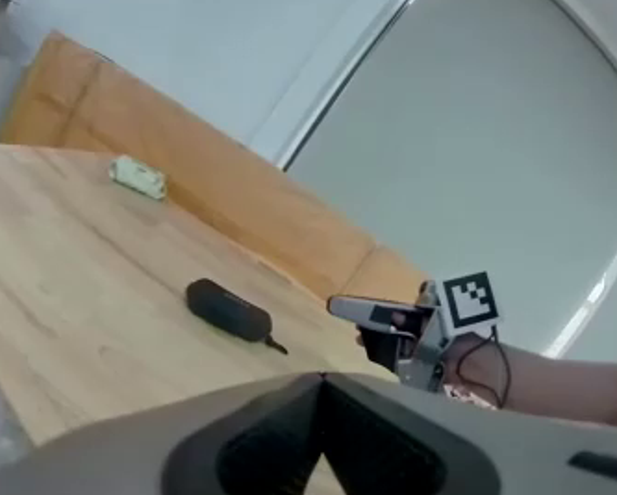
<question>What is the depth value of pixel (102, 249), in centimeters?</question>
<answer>I'd say 42.5 cm.</answer>
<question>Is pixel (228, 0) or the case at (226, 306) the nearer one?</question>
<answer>The case at (226, 306) is closer.</answer>
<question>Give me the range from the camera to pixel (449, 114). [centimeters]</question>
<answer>97.7 cm or so.</answer>
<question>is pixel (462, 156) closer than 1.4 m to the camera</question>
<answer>Yes</answer>
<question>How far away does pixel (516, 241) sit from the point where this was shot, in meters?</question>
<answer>Depth: 1.053 m.</answer>
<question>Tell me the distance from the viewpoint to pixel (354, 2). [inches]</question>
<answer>Roughly 29.8 in.</answer>
